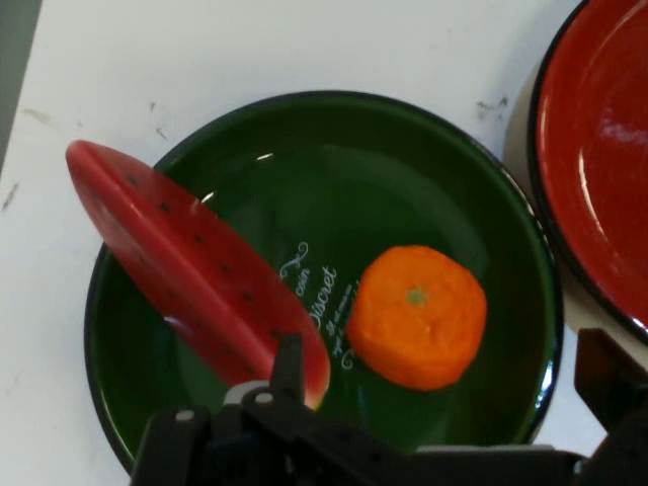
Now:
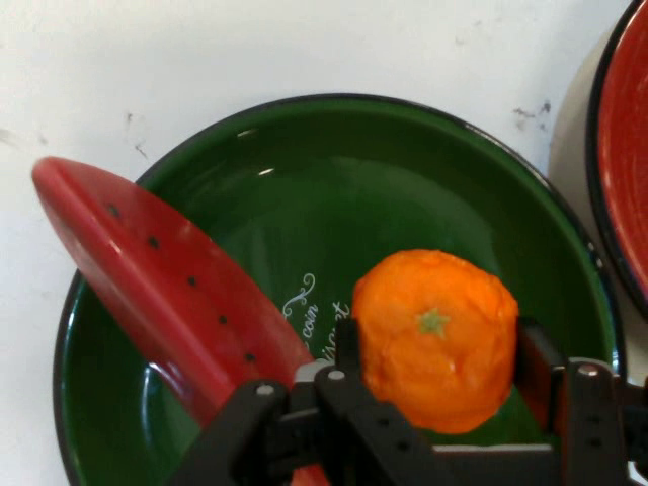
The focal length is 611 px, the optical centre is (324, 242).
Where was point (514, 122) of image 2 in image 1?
[477, 112]
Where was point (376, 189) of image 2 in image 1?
[359, 170]
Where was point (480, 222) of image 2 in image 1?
[445, 198]
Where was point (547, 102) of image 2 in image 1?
[505, 97]
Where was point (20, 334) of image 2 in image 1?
[58, 287]
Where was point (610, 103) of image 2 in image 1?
[551, 99]
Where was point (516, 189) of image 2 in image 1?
[473, 170]
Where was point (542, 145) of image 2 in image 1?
[499, 132]
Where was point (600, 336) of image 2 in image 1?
[536, 290]
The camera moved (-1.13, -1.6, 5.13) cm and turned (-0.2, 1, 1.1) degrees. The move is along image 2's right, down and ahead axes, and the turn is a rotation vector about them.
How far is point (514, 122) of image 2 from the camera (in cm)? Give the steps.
Match in image 1: (477, 112)
Lens distortion: small
With the camera's turn undone = (477, 112) rotated by (0.2, -1, -1.1) degrees = (463, 108)
Disparity in x = 463 - 514 = -51 px
Pixels from centre = 463 - 324 = 139 px
Depth = (focal length * move right - pixels from centre * move ahead) / disparity = (611 * (-1.13) - 139 * 5.13) / (-51) = (-690.43 - 713.07) / (-51) = -1403.5 / (-51) = 27.5 cm
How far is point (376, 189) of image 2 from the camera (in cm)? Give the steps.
Match in image 1: (359, 170)
Lens distortion: small
With the camera's turn undone = (359, 170) rotated by (0.2, -1, -1.1) degrees = (347, 167)
Disparity in x = 347 - 376 = -29 px
Pixels from centre = 347 - 324 = 23 px
Depth = (focal length * move right - pixels from centre * move ahead) / disparity = (611 * (-1.13) - 23 * 5.13) / (-29) = (-690.43 - 117.99) / (-29) = -808.42 / (-29) = 27.9 cm
